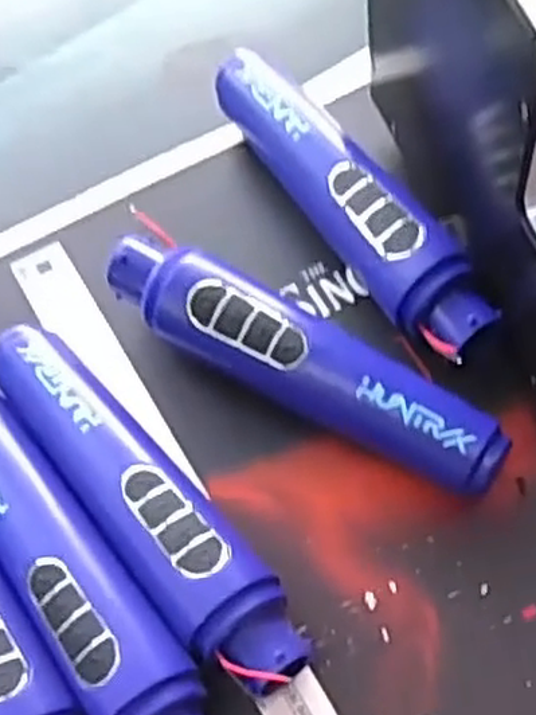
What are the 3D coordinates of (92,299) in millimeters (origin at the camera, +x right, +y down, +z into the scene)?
(-75, -23, 422)

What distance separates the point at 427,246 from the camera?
371 mm

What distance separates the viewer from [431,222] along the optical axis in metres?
0.373

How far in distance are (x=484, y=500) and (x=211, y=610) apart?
4.64 inches

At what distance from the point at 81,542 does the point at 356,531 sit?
104 mm

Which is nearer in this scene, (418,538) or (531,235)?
(531,235)

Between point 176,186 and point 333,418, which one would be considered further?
point 176,186

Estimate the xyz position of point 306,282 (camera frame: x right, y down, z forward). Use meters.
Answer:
(0.018, -0.031, 0.414)

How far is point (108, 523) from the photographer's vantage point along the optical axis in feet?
1.118

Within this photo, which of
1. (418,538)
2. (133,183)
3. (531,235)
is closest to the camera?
(531,235)

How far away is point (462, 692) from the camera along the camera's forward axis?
319 mm

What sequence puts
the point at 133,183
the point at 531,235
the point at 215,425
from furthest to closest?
the point at 133,183, the point at 215,425, the point at 531,235

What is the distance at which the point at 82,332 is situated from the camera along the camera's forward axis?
41.3 centimetres

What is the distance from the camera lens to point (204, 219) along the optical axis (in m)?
0.443

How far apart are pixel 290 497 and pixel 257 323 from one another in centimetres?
7.0

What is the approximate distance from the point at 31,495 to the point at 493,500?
177mm

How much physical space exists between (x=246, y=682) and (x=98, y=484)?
92 millimetres

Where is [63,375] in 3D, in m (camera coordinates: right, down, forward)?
(-0.077, 0.009, 0.368)

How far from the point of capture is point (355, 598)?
1.120 ft

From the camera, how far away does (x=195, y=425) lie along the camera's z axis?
38.6 cm

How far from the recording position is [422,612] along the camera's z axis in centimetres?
33.6

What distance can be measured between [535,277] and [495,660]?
14.1 cm

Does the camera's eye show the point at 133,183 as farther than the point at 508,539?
Yes
